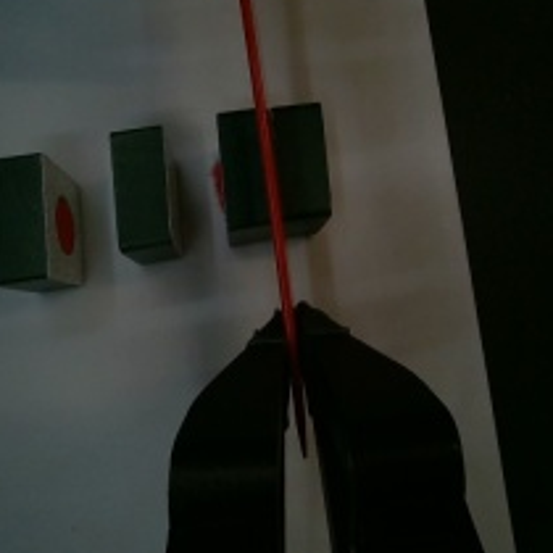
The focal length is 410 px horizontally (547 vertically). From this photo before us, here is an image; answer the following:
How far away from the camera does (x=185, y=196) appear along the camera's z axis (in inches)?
6.92

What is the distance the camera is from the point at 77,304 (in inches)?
6.70

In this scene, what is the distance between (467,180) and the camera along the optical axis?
18.6cm

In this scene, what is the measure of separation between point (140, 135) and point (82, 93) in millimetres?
54

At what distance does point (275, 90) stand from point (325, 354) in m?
0.11

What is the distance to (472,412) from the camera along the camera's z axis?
0.590ft

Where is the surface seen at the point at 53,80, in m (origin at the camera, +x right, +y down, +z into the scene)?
(-0.097, -0.064, 0.175)

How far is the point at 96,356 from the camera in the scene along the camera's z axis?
0.17m

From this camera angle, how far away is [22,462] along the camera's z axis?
0.542 ft

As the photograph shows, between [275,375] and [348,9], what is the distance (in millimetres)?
149

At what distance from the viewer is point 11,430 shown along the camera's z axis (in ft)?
0.54

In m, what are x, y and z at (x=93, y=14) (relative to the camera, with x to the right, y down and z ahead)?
(-0.081, -0.087, 0.178)

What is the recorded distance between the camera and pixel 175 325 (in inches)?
6.79

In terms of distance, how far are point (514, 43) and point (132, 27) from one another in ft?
0.59

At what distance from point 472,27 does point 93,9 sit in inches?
6.95

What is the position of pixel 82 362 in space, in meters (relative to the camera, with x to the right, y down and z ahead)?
(-0.080, 0.027, 0.169)

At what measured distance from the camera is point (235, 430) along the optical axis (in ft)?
0.25

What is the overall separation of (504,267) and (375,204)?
0.06 m
